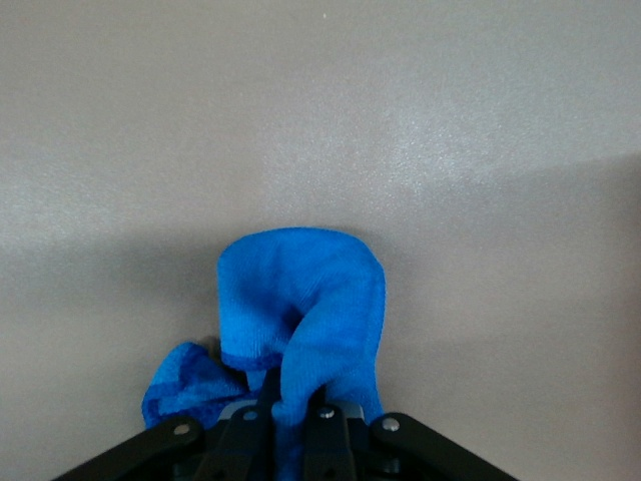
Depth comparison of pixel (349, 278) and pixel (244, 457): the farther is pixel (349, 278).
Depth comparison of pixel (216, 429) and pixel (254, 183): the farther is pixel (254, 183).
